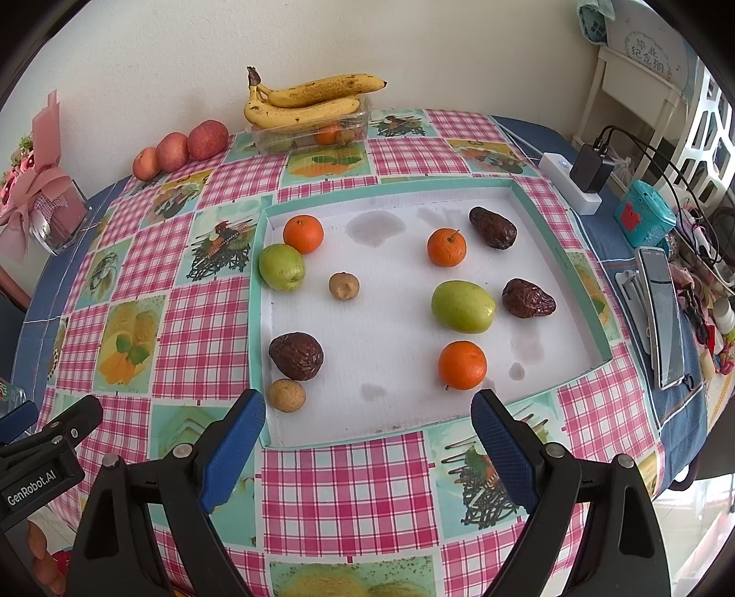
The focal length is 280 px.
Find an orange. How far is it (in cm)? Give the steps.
Pixel: (463, 363)
Opposite edges: (462, 340), (462, 389)
Apparent size = 389 - 340 = 49 px
Real size: about 3.4 cm
Depth = focal length * real size / apparent size = 280 * 3.4 / 49 = 19.4 cm
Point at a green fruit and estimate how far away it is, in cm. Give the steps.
Pixel: (460, 305)
Opposite edges: (431, 297), (494, 314)
Apparent size = sqrt((494 - 431)^2 + (314 - 297)^2) = 65 px
Real size: about 4.9 cm
Depth = focal length * real size / apparent size = 280 * 4.9 / 65 = 21.1 cm
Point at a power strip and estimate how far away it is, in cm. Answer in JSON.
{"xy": [552, 164], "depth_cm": 31.0}
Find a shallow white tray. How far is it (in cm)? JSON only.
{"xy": [376, 384], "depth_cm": 20.5}
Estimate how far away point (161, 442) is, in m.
0.183
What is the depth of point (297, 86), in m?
0.305
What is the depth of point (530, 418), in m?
0.186
